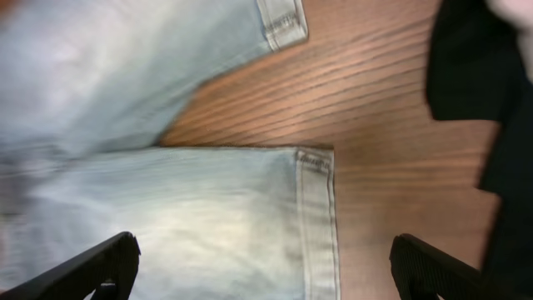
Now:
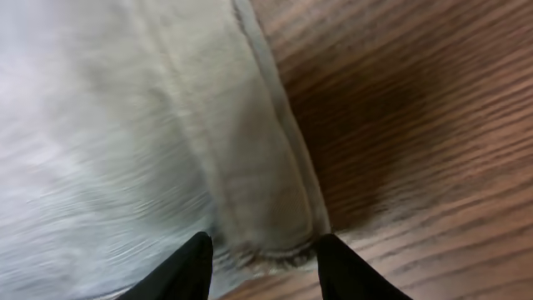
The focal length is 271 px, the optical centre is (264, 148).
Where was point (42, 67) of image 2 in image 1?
[258, 227]
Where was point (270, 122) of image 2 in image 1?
[331, 275]
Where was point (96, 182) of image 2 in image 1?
[258, 267]
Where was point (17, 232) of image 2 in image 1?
[213, 270]
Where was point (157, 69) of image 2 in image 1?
[299, 245]
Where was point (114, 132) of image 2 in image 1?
[274, 255]
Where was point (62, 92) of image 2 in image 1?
[261, 236]
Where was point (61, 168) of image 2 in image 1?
[246, 257]
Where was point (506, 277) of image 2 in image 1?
out of view
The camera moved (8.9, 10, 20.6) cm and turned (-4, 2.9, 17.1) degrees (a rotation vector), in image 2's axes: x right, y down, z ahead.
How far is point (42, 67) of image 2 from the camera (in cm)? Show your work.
Match in image 1: (258, 227)
Lens distortion: small
Without the rotation = (258, 227) rotated by (4, -2.9, -17.1) degrees = (265, 207)
Parallax in x = 265 − 42 = 223 px
Pixels from centre = 265 − 264 = 1 px
Depth = (focal length × move right − pixels from centre × move ahead) ÷ parallax = (271 × 8.9 − 1 × 20.6) ÷ 223 = (2411.9 − 20.6) ÷ 223 = 2391.3 ÷ 223 = 10.7 cm
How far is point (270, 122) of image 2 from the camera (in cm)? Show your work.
Match in image 1: (331, 275)
Lens distortion: small
Without the rotation = (331, 275) rotated by (4, -2.9, -17.1) degrees = (345, 229)
Parallax in y = 229 − 122 = 107 px
Pixels from centre = 229 − 148 = 81 px
Depth = (focal length × move down − pixels from centre × move ahead) ÷ parallax = (271 × 10 − 81 × 20.6) ÷ 107 = (2710 − 1668.6) ÷ 107 = 1041.4 ÷ 107 = 9.7 cm
